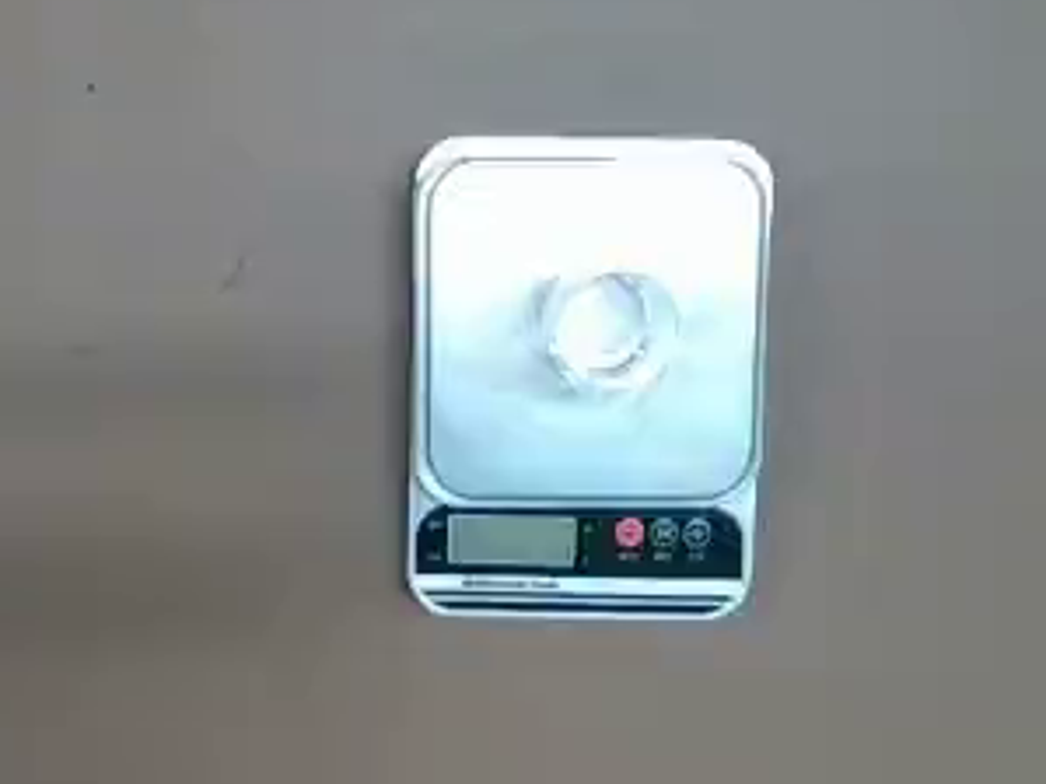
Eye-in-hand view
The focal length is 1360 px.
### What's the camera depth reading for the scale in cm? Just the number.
54.8

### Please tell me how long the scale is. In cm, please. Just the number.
20.1

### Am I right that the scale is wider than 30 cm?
Nope.

